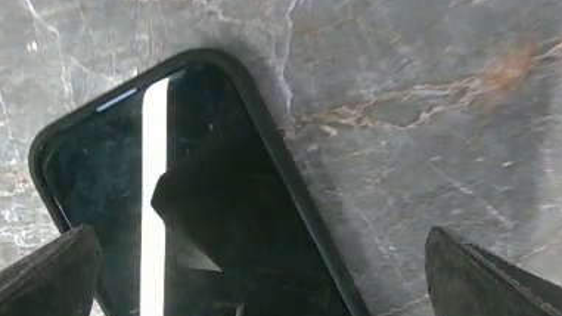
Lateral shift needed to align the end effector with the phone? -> 1.0 centimetres left
